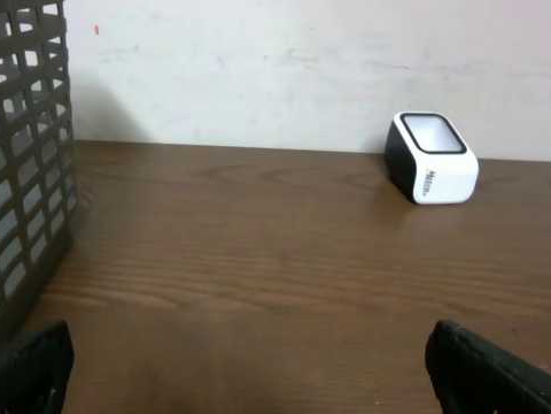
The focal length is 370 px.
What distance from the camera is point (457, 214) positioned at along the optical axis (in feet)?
1.602

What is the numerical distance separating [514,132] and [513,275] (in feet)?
1.138

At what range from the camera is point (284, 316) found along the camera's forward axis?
31.9 cm

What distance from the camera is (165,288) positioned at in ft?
1.086

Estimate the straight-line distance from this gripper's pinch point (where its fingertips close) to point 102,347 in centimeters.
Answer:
22.9

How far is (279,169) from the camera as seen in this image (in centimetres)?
55.2

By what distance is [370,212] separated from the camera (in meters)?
0.474

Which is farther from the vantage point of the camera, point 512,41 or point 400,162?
point 512,41

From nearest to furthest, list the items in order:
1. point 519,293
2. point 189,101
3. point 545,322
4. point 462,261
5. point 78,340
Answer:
point 78,340 → point 545,322 → point 519,293 → point 462,261 → point 189,101

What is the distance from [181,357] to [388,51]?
490 millimetres

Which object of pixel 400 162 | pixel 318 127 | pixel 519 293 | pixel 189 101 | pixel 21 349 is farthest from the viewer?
pixel 318 127

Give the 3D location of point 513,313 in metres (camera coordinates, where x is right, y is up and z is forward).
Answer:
(0.214, -0.096, 0.349)

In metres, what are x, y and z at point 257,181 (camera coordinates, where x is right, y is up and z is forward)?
(-0.026, 0.036, 0.516)

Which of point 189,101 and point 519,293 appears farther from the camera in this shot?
point 189,101

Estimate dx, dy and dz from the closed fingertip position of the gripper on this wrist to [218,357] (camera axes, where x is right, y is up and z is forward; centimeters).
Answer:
(-3.5, -7.9, 18.3)

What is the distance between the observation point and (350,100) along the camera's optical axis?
58.1 cm

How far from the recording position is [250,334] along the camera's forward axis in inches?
11.80

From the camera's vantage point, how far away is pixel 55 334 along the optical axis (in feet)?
0.294

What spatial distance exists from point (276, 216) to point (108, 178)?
0.233 metres

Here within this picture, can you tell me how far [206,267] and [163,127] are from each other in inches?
11.86

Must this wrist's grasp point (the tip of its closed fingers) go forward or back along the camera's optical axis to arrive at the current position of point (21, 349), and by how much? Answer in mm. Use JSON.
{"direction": "back", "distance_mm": 20}

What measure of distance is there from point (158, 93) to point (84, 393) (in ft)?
1.394

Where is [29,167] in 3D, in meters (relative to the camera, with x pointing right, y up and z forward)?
(-0.186, 0.030, 0.267)

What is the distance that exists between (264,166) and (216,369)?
13.48 inches

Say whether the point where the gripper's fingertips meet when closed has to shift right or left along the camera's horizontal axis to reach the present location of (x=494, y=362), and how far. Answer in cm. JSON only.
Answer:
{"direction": "right", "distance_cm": 5.0}

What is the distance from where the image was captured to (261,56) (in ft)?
1.744
